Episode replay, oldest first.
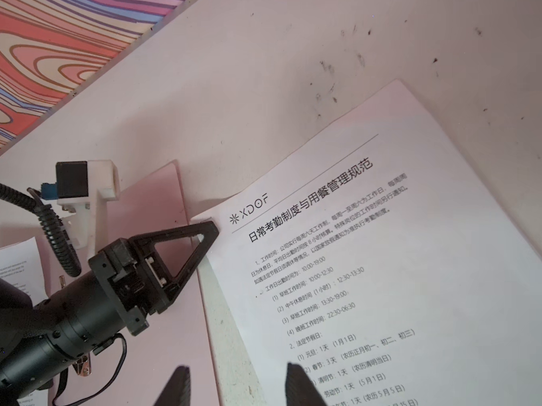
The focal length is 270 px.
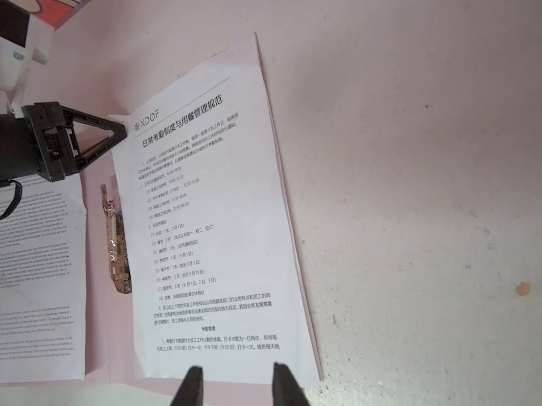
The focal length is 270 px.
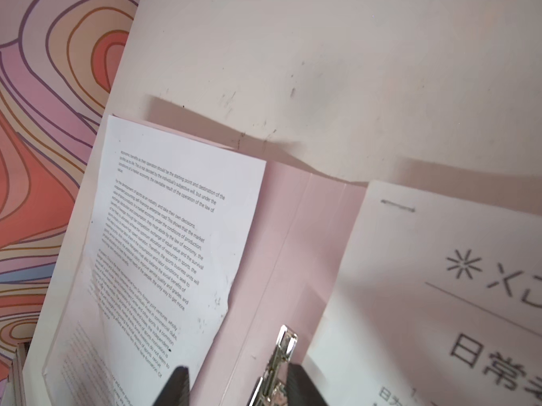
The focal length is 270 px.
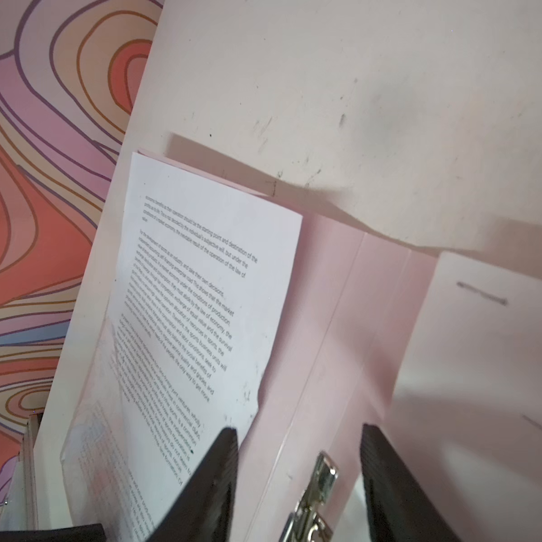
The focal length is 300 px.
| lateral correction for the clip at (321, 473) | right |
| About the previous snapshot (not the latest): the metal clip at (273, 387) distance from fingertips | 7 centimetres |
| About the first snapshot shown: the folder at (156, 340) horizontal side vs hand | left |
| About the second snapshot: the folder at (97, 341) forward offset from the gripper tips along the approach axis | 21 centimetres |
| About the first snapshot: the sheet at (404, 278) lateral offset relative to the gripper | right by 12 centimetres |
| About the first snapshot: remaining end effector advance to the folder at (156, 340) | 16 centimetres |
